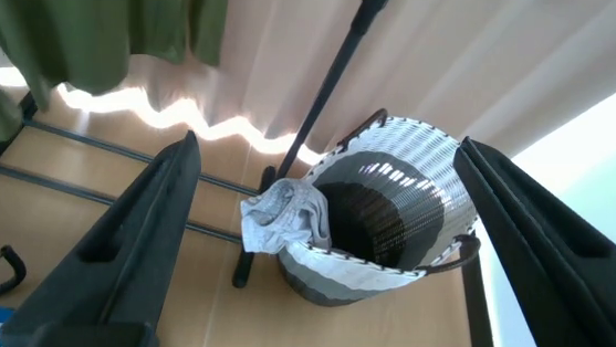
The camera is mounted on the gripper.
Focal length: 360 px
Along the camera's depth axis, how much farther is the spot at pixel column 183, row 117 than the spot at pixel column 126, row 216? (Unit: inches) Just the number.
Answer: 40.3
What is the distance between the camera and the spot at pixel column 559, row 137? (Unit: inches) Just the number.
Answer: 37.1
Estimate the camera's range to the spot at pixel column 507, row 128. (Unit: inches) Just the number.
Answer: 40.6
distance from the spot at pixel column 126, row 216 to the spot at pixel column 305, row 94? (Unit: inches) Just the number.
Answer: 37.9
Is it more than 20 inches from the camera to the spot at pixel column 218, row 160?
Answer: Yes.
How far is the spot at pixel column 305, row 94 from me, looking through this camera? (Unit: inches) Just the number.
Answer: 40.3
